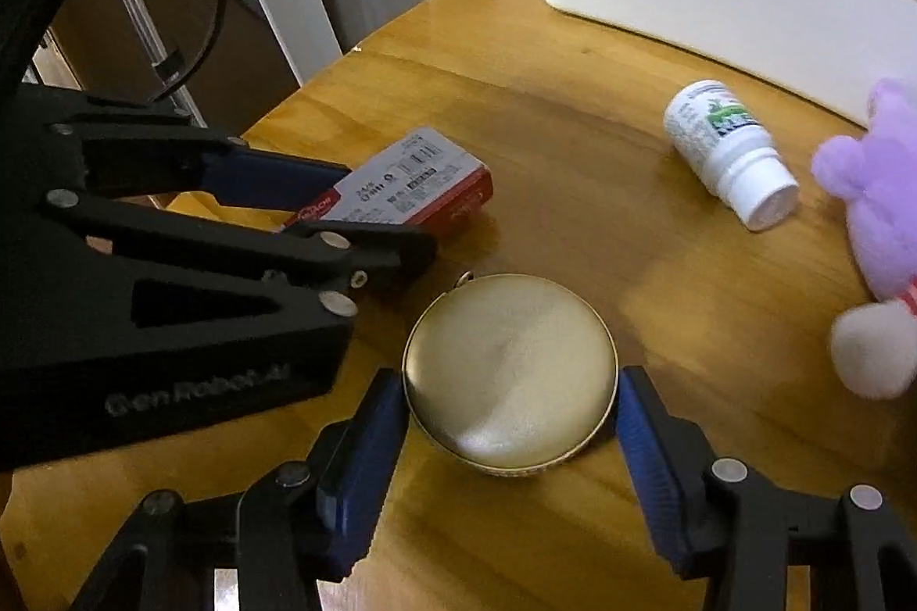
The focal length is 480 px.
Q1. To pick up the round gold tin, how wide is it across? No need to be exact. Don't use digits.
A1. two inches

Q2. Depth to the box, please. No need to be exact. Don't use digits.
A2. six inches

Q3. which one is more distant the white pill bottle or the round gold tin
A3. the white pill bottle

